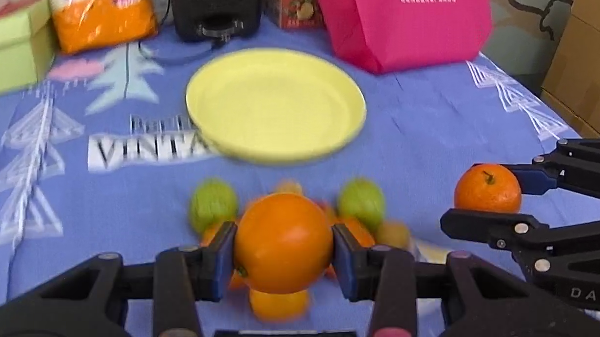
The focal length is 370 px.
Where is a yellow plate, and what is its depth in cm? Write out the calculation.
Location: (263, 105)
Edges: (187, 106), (365, 106)
Span in the image = 365 - 187 = 178 px
True span ≈ 18.2 cm
Depth = focal length * true span / span in the image = 370 * 18.2 / 178 = 37.8 cm
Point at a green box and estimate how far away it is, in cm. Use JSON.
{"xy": [4, 54], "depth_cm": 34.3}
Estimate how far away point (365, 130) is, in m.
0.373
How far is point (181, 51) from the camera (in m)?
0.467
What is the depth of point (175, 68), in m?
0.429
